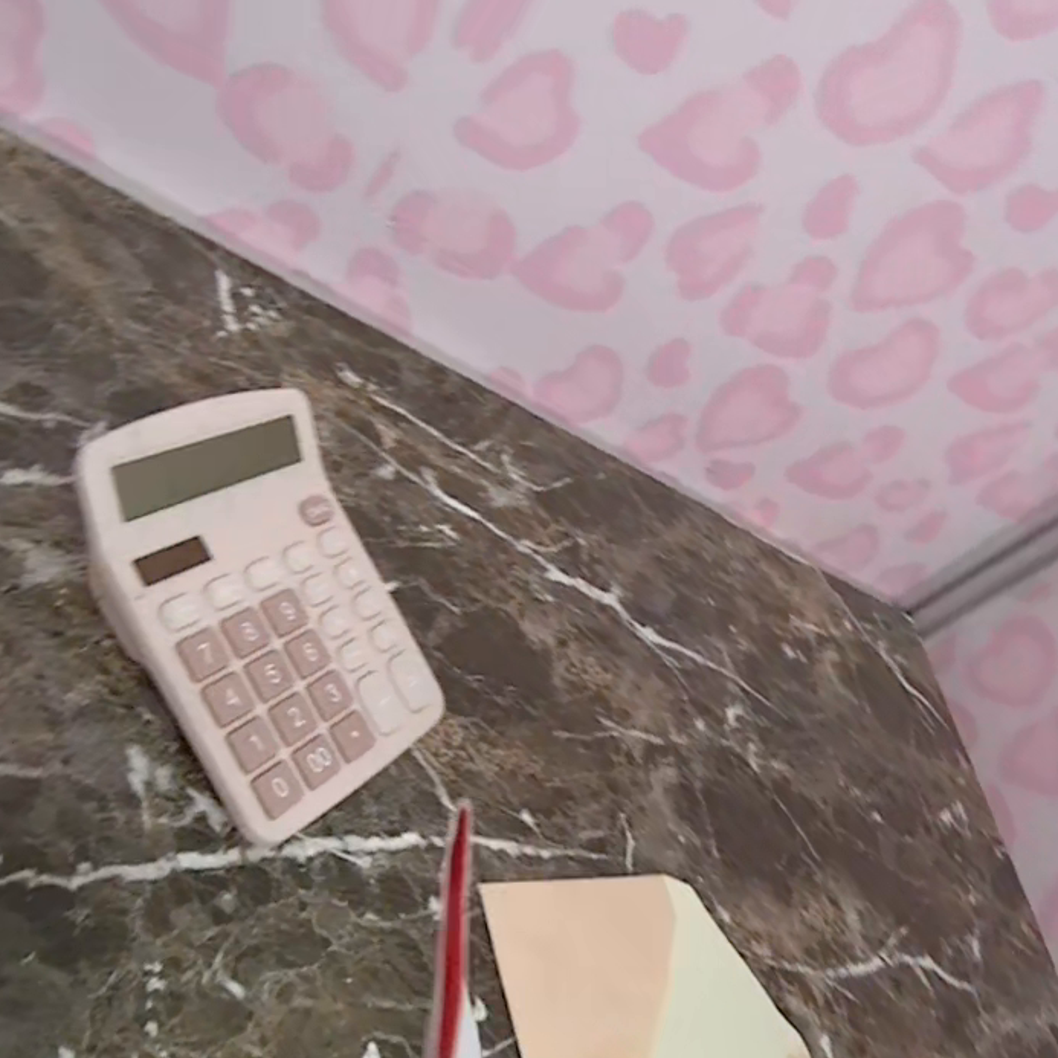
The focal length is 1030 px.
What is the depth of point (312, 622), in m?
0.400
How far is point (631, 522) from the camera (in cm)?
63.8
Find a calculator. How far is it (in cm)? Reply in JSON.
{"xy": [238, 591], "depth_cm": 37.8}
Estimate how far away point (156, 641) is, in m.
0.349
